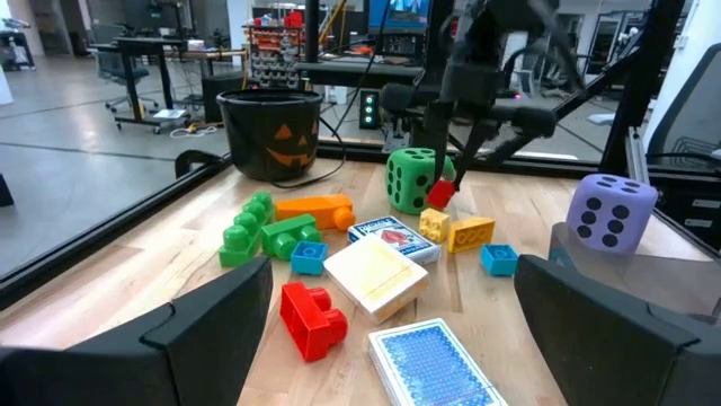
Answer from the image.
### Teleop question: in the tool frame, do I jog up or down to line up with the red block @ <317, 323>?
down

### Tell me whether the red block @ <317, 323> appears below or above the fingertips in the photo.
below

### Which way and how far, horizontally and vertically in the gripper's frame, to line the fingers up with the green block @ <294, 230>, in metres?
left: 0.092 and down: 0.117

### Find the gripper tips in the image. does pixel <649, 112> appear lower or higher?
higher

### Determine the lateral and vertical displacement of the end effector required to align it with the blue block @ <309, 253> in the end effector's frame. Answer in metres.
left: 0.071 and down: 0.130

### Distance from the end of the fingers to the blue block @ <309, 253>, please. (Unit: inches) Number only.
11.8

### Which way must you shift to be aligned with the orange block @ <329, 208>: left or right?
left

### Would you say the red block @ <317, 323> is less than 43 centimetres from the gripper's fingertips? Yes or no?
yes

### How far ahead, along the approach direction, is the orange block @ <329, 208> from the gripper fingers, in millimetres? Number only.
353

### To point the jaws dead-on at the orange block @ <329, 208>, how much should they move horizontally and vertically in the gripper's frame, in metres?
left: 0.056 and down: 0.110

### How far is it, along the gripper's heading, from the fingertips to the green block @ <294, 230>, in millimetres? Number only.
294

